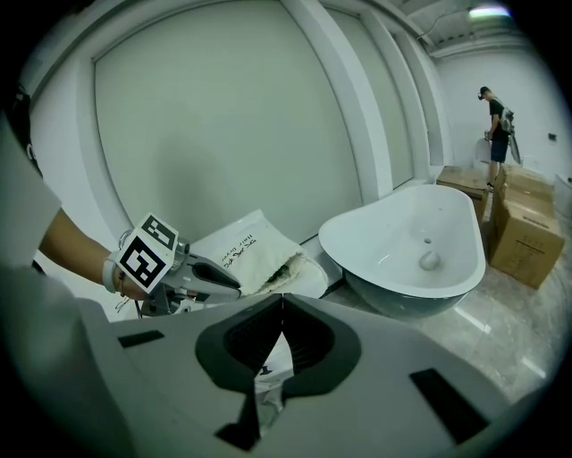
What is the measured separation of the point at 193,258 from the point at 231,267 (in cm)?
9.8

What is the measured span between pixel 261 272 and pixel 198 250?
1.554 feet

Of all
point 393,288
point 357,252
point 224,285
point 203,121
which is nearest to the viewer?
point 224,285

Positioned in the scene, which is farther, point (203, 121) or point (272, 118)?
point (272, 118)

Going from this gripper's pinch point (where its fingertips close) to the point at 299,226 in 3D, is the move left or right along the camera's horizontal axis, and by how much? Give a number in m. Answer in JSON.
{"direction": "right", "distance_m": 0.100}

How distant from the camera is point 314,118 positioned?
2.355ft

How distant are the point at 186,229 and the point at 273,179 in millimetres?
572

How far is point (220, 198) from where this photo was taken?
2.230ft

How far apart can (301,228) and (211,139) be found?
752 mm

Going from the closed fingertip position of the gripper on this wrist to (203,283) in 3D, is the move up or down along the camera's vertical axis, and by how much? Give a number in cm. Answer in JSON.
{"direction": "down", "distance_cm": 3.5}

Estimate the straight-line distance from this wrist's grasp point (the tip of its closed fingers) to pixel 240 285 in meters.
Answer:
0.17

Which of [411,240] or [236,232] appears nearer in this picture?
[236,232]

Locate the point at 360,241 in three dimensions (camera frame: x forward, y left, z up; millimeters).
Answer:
(803, -482, -94)

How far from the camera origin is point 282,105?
634 millimetres

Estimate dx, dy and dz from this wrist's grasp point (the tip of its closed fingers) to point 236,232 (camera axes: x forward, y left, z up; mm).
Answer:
(501, 225, 31)

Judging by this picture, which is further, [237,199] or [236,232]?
[237,199]

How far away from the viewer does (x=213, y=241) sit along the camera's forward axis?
58.2 cm

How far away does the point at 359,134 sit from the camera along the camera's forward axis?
74.9 centimetres

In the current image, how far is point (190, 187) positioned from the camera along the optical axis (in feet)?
2.00

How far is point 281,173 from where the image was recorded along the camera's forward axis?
757 mm

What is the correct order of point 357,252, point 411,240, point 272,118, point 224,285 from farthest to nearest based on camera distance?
1. point 411,240
2. point 357,252
3. point 272,118
4. point 224,285

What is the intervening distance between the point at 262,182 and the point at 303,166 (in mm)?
278

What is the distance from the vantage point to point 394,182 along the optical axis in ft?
3.65

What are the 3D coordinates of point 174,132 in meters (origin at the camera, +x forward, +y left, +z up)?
(0.494, 0.578, 0.492)

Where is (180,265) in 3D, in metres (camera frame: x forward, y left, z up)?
(0.176, 0.167, -0.060)

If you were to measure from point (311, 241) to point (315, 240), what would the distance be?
0.095 feet

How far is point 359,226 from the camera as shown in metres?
0.80
